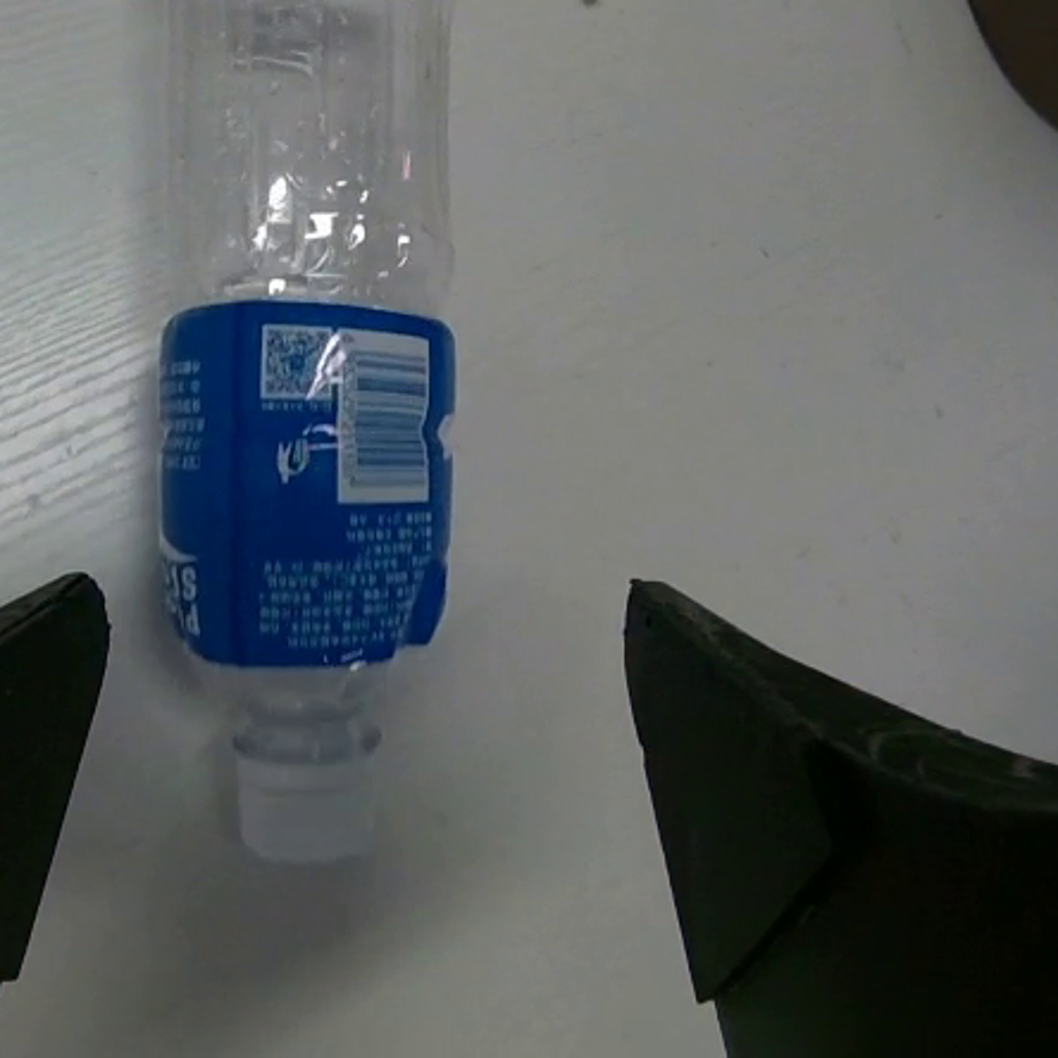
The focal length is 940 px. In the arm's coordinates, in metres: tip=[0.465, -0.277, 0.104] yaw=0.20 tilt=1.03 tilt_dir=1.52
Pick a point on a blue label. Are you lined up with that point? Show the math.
Blue label: at (306, 489)
Going straight down, the gripper lands at: (310, 597)
Error right in the picture ≈ -0.001 m
Error up in the picture ≈ 0.020 m
Picture right, in the arm's axes = (cos(yaw), sin(yaw)) = (cos(0.20), sin(0.20)) = (0.980, 0.199)
Picture up, in the arm's axes = (-sin(yaw), cos(yaw)) = (-0.199, 0.980)
Move = error right × picture right + error up × picture up = -0.001 × (0.980, 0.199) + 0.020 × (-0.199, 0.980) = (-0.005, 0.019) m
New position = tip + move = (0.465, -0.277) + (-0.005, 0.019) = (0.460, -0.258) m
Distance to move = √((-0.005)² + 0.019²) = 0.01965 m
Lined up (within 0.02 m)? 0.01965 < 0.02, so yes
